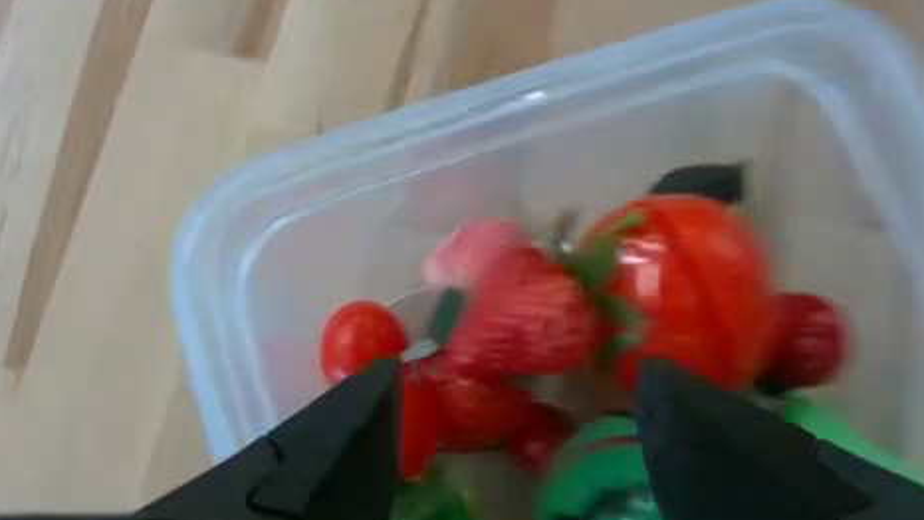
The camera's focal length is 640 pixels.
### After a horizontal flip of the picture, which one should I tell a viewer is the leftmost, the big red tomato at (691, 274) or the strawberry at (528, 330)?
the big red tomato

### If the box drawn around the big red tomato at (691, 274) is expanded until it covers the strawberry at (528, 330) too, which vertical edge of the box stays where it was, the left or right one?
right

